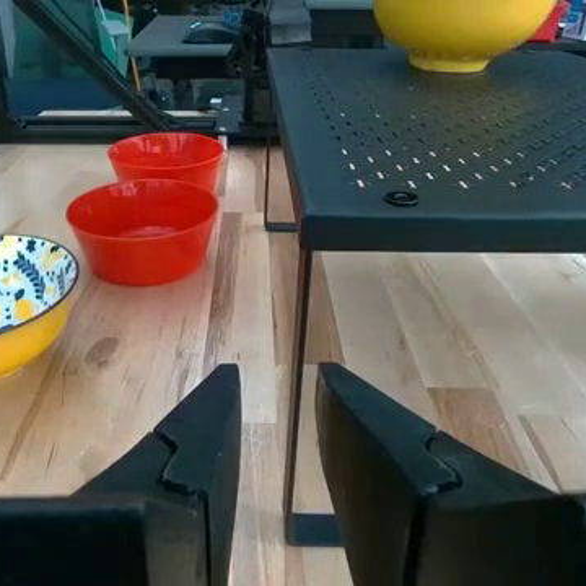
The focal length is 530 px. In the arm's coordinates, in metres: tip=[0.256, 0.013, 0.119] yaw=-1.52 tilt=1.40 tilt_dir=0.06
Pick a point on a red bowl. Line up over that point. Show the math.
Red bowl: at (142, 220)
Where the gripper would land: below the image
Error right in the image ≈ -0.092 m
Error up in the image ≈ 0.351 m
Image right, in the arm's axes = (cos(yaw), sin(yaw)) = (cos(-1.52), sin(-1.52)) = (0.051, -0.999)
Image up, in the arm's axes = (-sin(yaw), cos(yaw)) = (0.999, 0.051)
Move = error right × image right + error up × image up = -0.092 × (0.051, -0.999) + 0.351 × (0.999, 0.051) = (0.346, 0.110) m
New position = tip + move = (0.256, 0.013) + (0.346, 0.110) = (0.602, 0.123) m
Length of the move = √(0.346² + 0.110²) = 0.363 m
Lined up already (within 0.02 m)? 0.363 ≥ 0.02, so no
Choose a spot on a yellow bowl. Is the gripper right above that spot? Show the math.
Yellow bowl: at (456, 33)
Where the gripper would land: below the image
Error right in the image ≈ 0.123 m
Error up in the image ≈ 0.262 m
Image right, in the arm's axes = (cos(yaw), sin(yaw)) = (cos(-1.52), sin(-1.52)) = (0.051, -0.999)
Image up, in the arm's axes = (-sin(yaw), cos(yaw)) = (0.999, 0.051)
Move = error right × image right + error up × image up = 0.123 × (0.051, -0.999) + 0.262 × (0.999, 0.051) = (0.268, -0.110) m
New position = tip + move = (0.256, 0.013) + (0.268, -0.110) = (0.524, -0.097) m
Length of the move = √(0.268² + (-0.110)²) = 0.290 m
Lined up (within 0.02 m)? 0.290 ≥ 0.02, so no
